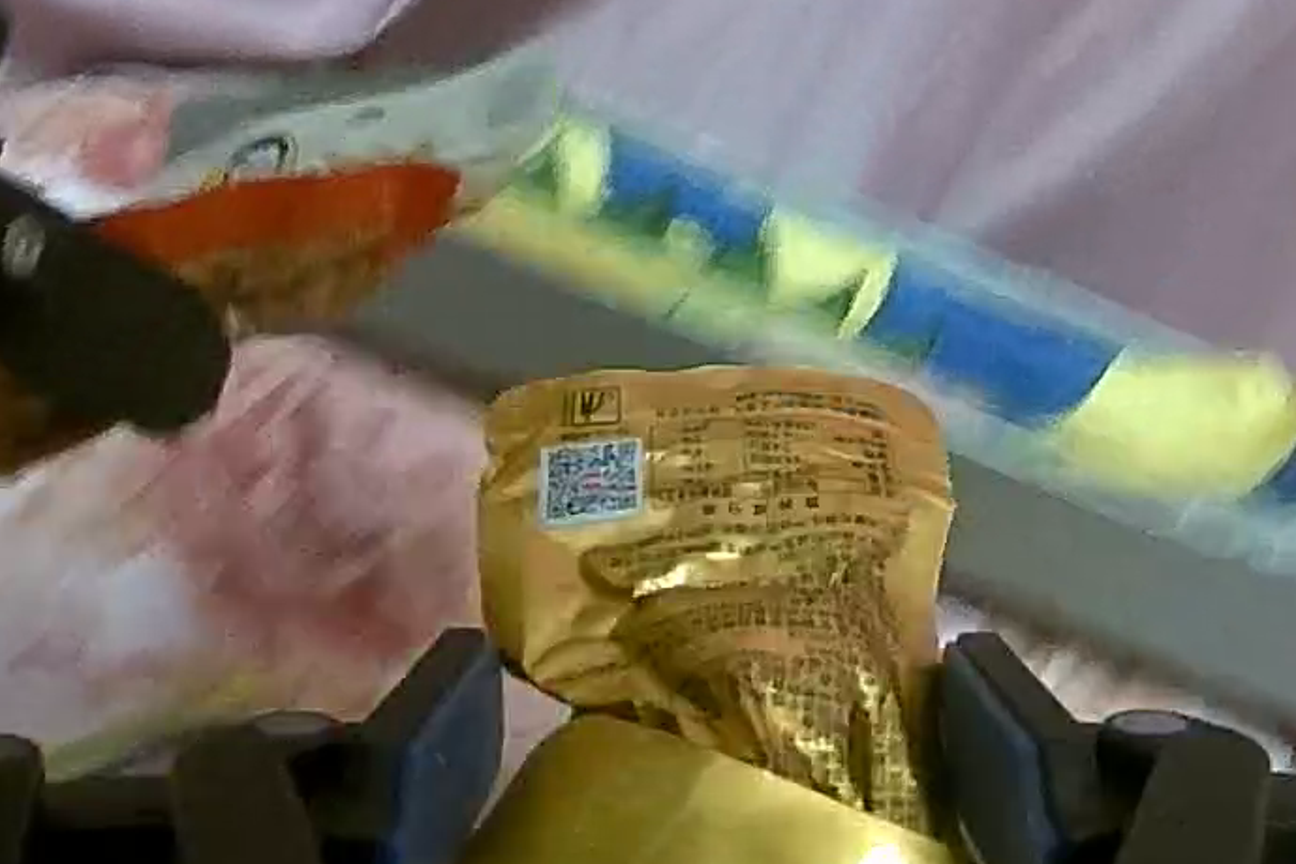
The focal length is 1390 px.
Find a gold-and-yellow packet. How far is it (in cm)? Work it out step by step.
Position in the image: (710, 555)
Edges: (481, 569), (933, 605)
Span in the image = √((933 − 481)² + (605 − 569)²) = 453 px
Physical span ≈ 4.8 cm
Distance from the camera = focal length × physical span ÷ span in the image = 1390 × 4.8 ÷ 453 = 14.7 cm
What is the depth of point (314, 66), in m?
0.53
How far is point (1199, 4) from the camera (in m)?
0.54
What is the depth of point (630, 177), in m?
0.55
